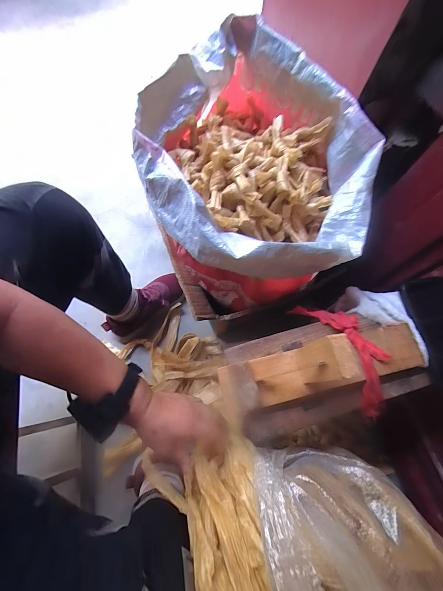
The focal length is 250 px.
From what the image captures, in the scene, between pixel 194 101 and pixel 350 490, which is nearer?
pixel 350 490

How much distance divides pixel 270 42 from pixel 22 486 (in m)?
0.71

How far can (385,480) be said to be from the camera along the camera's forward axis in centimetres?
32.3

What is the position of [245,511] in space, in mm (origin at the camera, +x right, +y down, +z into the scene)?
(30, 265, 310)

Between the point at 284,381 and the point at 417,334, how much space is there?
8.13 inches

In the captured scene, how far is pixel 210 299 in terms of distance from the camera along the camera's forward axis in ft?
1.74

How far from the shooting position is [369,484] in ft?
1.05

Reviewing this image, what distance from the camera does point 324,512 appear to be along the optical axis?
0.30m

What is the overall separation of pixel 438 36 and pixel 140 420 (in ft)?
1.98

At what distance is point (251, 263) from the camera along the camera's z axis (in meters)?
0.32

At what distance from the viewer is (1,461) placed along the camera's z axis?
333 millimetres

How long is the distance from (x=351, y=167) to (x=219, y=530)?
0.53 metres

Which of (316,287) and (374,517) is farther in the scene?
(316,287)

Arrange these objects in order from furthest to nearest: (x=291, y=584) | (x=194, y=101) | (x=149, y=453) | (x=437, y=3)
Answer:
(x=149, y=453) > (x=194, y=101) > (x=437, y=3) > (x=291, y=584)

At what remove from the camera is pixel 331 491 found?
1.030ft

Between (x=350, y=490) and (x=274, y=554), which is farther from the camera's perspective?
(x=350, y=490)

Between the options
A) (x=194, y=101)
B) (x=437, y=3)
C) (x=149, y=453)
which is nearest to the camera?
(x=437, y=3)

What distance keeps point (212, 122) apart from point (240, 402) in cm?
41.7

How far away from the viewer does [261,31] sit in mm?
371

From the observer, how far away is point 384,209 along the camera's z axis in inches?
17.39

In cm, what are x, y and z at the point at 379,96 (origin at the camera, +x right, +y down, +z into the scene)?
(23.5, -29.6, 37.5)

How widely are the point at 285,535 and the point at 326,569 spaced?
6.6cm

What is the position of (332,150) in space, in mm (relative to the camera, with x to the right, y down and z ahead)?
(178, -233, 406)
